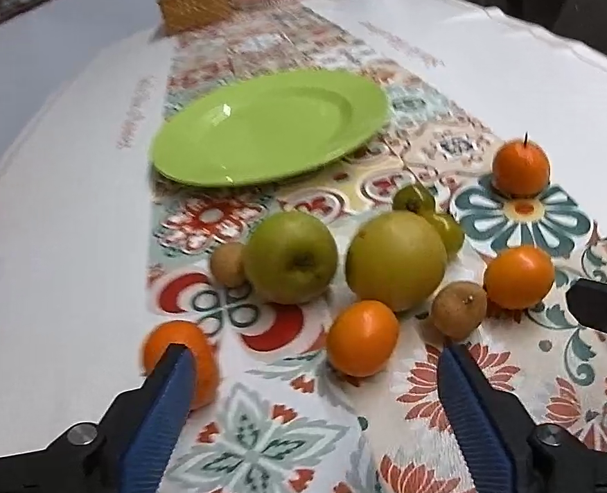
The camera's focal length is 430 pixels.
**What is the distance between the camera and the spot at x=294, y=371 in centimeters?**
20.0

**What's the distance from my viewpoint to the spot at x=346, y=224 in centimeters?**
27.2

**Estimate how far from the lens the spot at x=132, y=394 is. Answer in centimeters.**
9.0

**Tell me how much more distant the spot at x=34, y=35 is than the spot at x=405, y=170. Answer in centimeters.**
119.5

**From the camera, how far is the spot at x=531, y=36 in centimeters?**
52.3

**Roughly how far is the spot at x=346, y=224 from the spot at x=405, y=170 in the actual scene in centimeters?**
7.2

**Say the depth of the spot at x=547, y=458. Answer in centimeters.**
6.4

